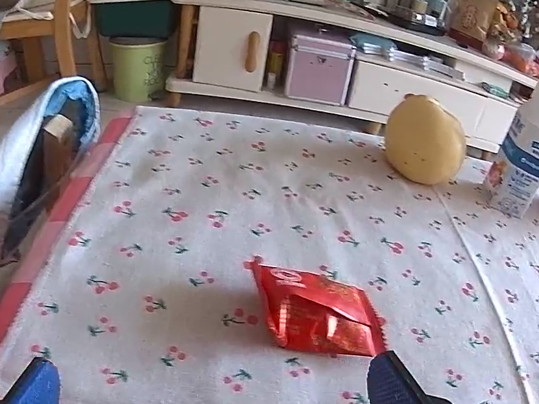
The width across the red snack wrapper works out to 1.7 inches.
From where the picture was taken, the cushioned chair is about 13.1 inches away.
